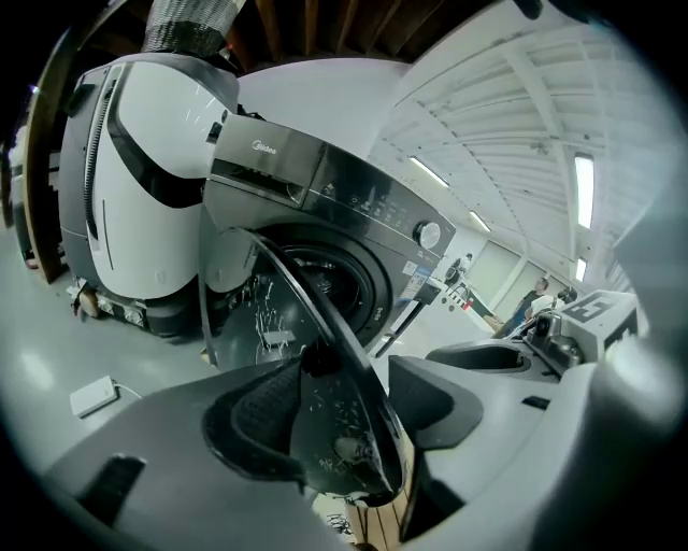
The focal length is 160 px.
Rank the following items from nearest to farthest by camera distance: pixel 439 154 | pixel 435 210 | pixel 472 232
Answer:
pixel 435 210 < pixel 439 154 < pixel 472 232

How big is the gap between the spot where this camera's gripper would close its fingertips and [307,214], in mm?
267

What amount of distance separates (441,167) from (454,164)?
0.470m

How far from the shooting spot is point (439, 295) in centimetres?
263.5

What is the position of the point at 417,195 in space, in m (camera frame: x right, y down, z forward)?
(0.162, -0.183, 0.318)

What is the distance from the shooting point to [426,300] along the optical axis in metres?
1.094

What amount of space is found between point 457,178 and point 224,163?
4.573 meters

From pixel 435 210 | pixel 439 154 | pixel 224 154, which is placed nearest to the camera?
pixel 224 154

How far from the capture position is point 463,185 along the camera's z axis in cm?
313.4

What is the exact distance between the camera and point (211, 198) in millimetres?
253

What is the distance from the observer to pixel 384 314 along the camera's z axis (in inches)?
19.11

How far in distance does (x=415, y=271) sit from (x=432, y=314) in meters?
2.647

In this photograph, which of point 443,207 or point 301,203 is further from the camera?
point 443,207

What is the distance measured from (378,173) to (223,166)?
0.300 metres

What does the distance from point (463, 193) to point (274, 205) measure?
5.076m

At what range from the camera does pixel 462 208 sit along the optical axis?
170.39 inches

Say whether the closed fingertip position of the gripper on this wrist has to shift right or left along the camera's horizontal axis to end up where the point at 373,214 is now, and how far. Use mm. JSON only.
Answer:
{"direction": "right", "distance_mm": 52}

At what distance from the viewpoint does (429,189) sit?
4.510m

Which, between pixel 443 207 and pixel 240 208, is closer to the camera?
pixel 240 208

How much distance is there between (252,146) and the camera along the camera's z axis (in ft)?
0.720

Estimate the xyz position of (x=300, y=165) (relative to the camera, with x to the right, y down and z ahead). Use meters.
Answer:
(-0.078, -0.201, 0.249)

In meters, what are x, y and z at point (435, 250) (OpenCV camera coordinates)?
(0.247, -0.075, 0.401)

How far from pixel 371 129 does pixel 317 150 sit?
1.808m

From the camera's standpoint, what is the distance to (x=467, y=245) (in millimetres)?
5153

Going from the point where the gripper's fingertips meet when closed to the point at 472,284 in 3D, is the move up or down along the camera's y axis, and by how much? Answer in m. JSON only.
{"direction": "down", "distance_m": 0.180}

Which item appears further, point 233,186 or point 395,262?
point 395,262

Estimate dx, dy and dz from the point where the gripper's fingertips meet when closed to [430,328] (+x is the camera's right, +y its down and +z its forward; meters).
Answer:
(1.482, 0.824, 2.437)
